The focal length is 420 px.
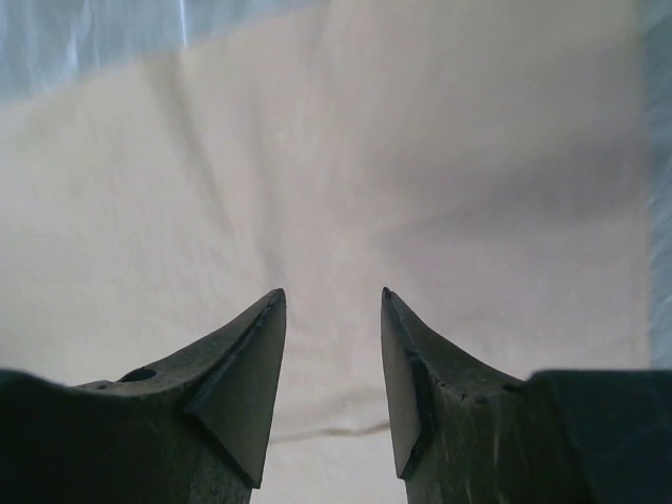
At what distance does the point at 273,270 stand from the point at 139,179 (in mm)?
85

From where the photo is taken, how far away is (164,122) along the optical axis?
0.687 feet

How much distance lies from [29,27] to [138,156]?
0.077m

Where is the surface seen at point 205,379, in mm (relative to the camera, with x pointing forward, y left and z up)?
(75, 23, -23)

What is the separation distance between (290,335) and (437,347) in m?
0.157

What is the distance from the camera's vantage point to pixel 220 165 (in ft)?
0.697

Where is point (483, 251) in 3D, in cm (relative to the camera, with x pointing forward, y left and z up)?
(20.7, -7.4, 0.0)

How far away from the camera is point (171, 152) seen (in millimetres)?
214

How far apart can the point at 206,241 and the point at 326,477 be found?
17.2 cm

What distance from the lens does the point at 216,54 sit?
195mm

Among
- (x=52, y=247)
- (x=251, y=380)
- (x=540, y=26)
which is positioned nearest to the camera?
(x=251, y=380)

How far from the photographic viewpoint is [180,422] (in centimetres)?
6.0

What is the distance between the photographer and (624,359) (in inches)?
8.50

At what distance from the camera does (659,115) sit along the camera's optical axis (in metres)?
0.176

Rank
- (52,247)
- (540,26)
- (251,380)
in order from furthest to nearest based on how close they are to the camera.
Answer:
1. (52,247)
2. (540,26)
3. (251,380)

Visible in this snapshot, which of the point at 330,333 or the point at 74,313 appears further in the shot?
the point at 74,313

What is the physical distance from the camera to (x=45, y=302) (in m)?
0.258

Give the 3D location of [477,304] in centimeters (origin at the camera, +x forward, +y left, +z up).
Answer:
(21.7, -7.4, -2.8)

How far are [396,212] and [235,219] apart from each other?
0.084m

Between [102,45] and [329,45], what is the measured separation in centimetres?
11.1

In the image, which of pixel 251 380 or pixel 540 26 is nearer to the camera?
pixel 251 380

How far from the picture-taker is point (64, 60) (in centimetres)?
20.6

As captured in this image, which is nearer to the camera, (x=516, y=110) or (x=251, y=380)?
(x=251, y=380)
